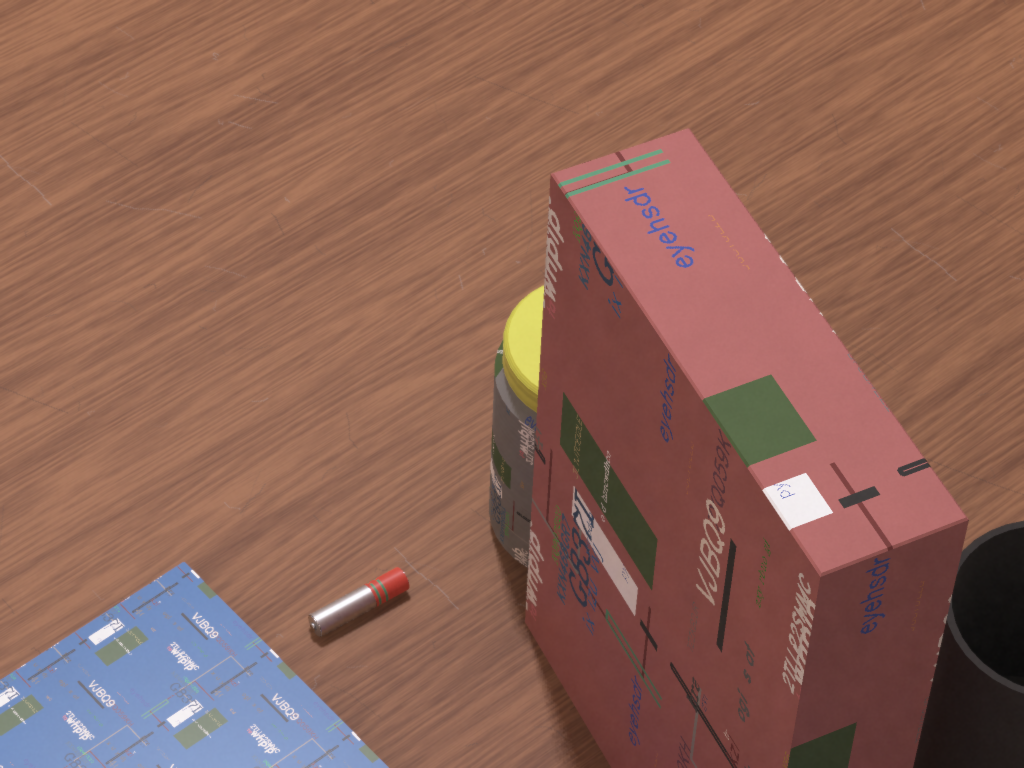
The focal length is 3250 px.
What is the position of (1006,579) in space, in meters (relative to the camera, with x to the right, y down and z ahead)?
(0.195, 0.077, 1.282)

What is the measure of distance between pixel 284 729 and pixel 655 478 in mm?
235

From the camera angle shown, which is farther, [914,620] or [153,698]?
[153,698]

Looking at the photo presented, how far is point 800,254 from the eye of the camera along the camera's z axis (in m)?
1.488

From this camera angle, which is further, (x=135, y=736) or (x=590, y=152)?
(x=590, y=152)

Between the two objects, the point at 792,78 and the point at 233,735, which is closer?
the point at 233,735

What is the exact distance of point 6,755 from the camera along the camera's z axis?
1.290m

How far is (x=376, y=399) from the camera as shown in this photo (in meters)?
1.425

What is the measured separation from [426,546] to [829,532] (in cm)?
35.8

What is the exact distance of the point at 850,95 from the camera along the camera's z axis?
1555 millimetres

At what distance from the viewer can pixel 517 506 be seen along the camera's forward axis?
52.62 inches

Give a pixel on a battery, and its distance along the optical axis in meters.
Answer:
(358, 602), 1.342 meters

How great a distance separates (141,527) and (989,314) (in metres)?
0.394

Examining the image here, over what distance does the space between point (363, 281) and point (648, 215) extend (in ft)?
1.172

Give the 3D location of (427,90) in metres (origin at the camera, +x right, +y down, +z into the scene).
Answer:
(-0.040, -0.140, 1.549)

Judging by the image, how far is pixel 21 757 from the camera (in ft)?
4.230

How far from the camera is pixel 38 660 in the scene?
131.9 cm

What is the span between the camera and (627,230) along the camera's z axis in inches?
44.34
